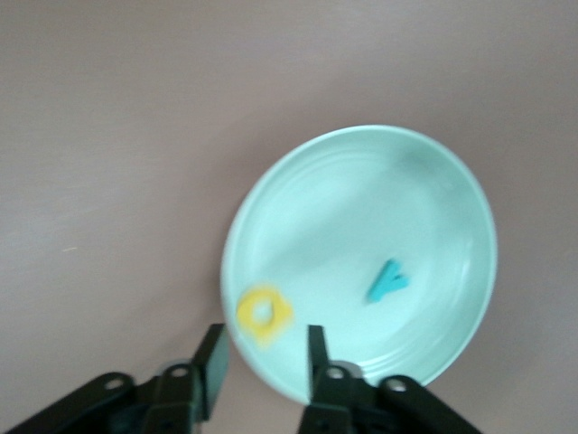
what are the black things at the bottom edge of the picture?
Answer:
the gripper's two jaws
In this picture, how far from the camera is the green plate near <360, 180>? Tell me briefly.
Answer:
25.0 centimetres from the camera.
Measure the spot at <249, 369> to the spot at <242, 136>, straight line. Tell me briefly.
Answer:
Roughly 16.8 centimetres.
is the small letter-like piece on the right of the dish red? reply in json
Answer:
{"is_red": false, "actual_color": "blue"}
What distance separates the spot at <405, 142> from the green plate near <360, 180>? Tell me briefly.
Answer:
Approximately 4.0 centimetres.
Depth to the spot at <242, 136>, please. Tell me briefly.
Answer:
Looks like 23.5 centimetres.
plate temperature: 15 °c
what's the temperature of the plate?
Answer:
15 °c
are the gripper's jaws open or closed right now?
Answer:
the gripper is open.
